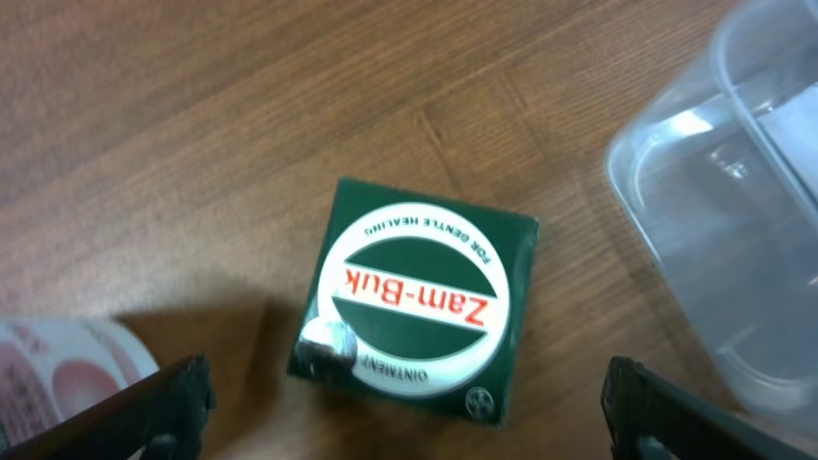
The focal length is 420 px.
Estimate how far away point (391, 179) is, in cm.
15.7
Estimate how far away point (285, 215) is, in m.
0.155
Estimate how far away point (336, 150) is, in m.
0.160
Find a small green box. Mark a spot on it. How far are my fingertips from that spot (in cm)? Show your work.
Where the fingertips would meet: at (405, 377), depth ≈ 9.5 cm
Small green box: at (410, 334), depth ≈ 12.1 cm
Forward = object depth − fingertip depth = 12.1 − 9.5 = 2.6 cm
Right of the fingertips ≈ 0.1 cm
Down from the fingertips ≈ -0.4 cm
Straight-line distance = √(forward² + right² + down²) = √(2.6² + 0.1² + (-0.4)²) = 2.6 cm
